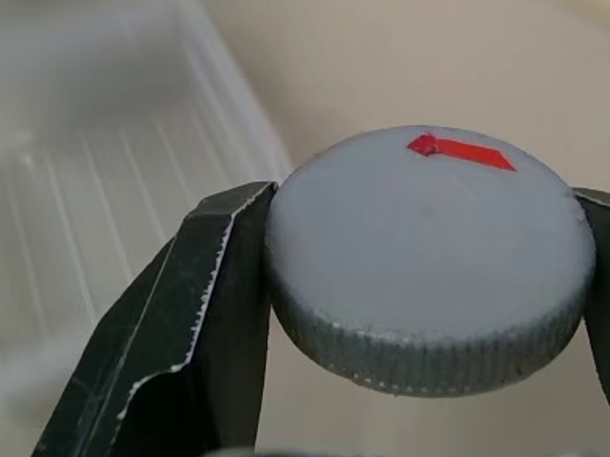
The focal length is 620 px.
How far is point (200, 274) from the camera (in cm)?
6.8
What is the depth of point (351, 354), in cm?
7.5
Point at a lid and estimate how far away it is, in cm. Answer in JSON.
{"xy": [427, 254], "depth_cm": 8.3}
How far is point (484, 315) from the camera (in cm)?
7.6
